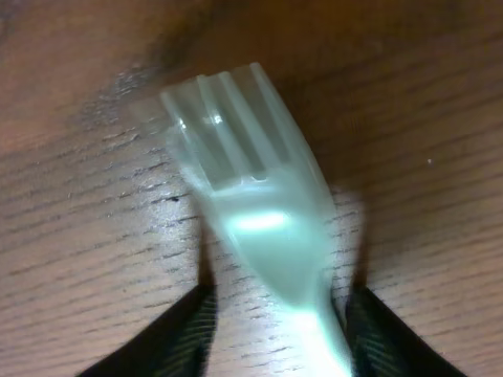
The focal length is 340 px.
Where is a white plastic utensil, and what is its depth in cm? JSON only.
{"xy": [235, 139], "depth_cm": 6.9}
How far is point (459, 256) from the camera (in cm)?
8.7
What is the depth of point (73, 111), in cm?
7.0
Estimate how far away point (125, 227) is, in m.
0.08
